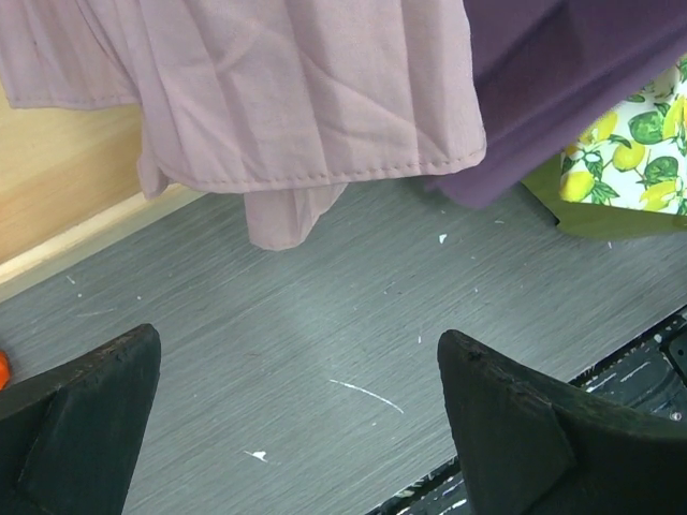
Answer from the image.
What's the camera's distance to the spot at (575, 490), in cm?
around 7.6 centimeters

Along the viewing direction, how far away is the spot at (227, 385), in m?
around 0.436 meters

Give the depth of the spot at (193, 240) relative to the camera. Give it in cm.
around 44.7 centimeters

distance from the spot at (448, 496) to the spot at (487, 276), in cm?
around 22.1 centimeters

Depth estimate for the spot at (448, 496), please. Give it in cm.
around 45.5 centimeters

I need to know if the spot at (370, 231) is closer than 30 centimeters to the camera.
no

